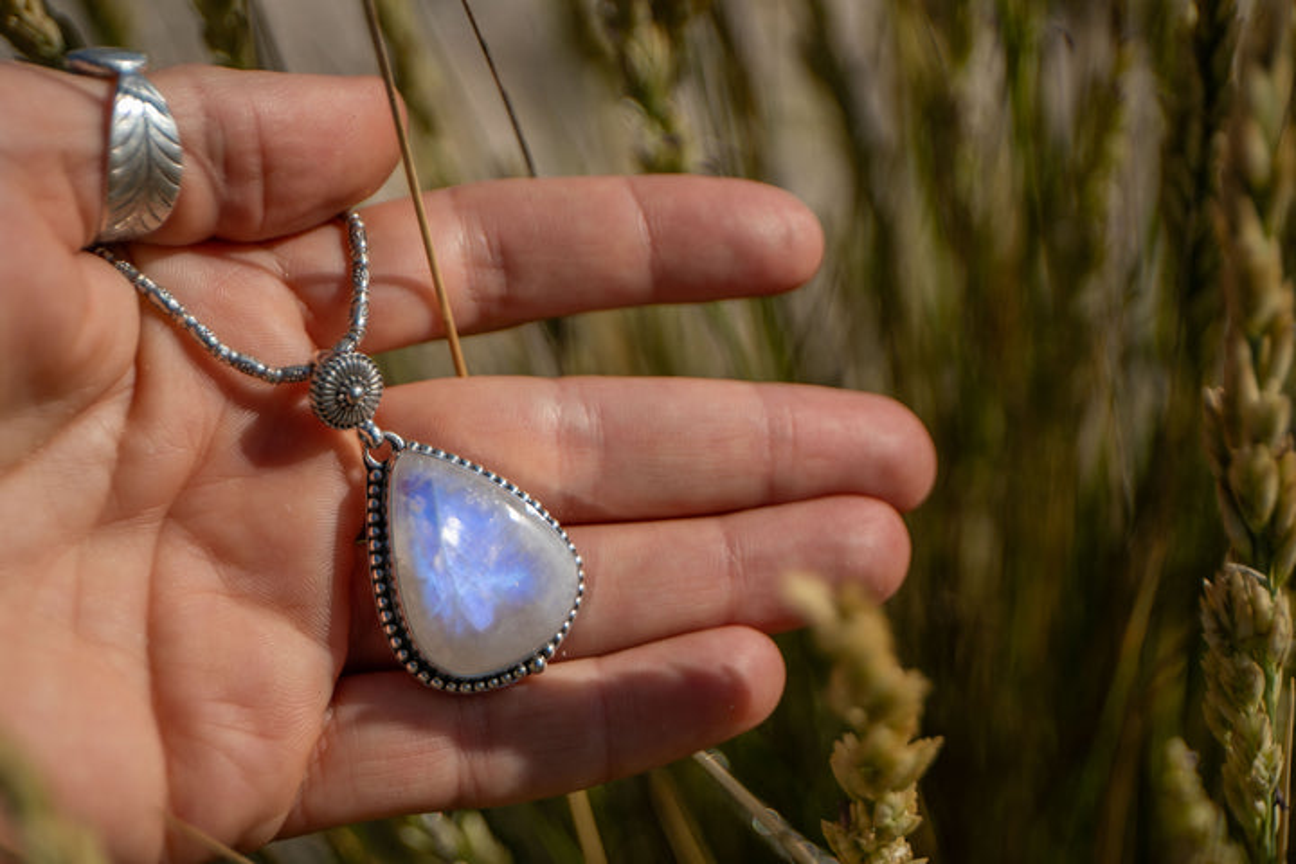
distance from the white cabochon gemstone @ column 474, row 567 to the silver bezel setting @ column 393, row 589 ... 1 centimetre
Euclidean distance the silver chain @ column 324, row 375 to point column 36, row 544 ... 4 centimetres
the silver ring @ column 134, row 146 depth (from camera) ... 18 centimetres
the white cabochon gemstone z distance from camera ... 19 centimetres
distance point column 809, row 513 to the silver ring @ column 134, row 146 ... 10 centimetres
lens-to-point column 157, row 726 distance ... 18 centimetres
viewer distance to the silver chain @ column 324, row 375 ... 19 centimetres
